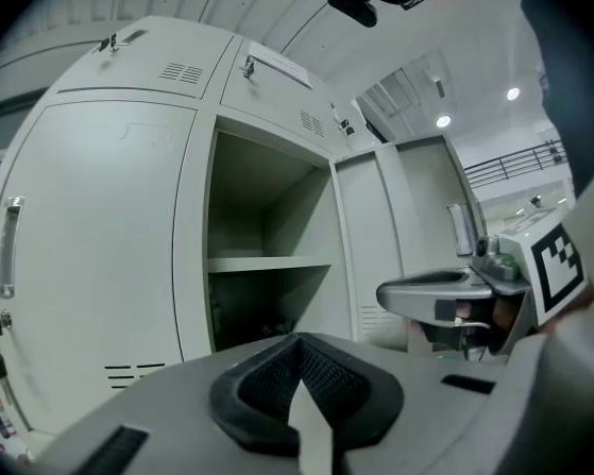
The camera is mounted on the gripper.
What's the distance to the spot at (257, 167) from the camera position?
About 0.35 meters

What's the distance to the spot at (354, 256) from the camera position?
About 0.30 meters

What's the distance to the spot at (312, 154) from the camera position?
About 0.32 meters

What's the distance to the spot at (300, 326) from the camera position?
About 0.41 meters

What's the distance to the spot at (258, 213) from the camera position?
About 0.65 meters

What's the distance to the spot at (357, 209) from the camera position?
About 0.31 meters

